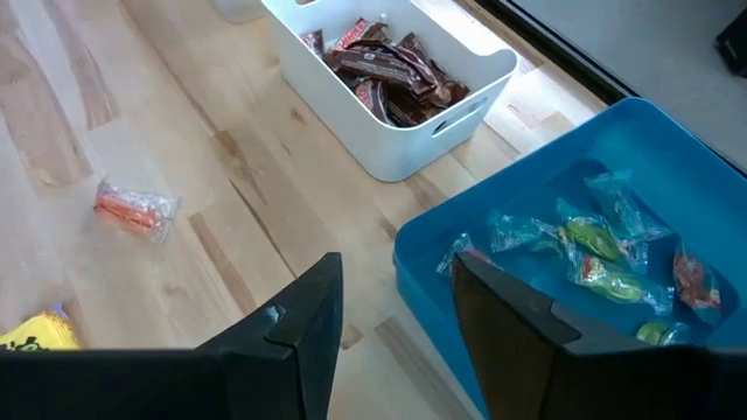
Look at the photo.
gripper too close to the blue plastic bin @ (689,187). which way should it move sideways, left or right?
Left.
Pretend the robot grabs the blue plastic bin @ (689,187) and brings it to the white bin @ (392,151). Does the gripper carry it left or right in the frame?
Left.
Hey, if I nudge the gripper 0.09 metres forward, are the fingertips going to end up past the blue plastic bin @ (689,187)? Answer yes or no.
No.
